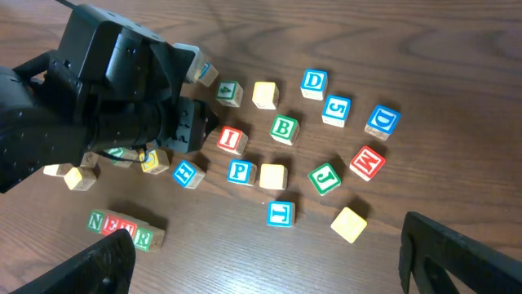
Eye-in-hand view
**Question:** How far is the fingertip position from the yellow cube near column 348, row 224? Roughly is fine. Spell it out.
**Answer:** Twenty-four centimetres

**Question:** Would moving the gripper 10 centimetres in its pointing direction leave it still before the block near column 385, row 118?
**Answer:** Yes

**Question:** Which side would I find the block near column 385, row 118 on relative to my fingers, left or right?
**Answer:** Right

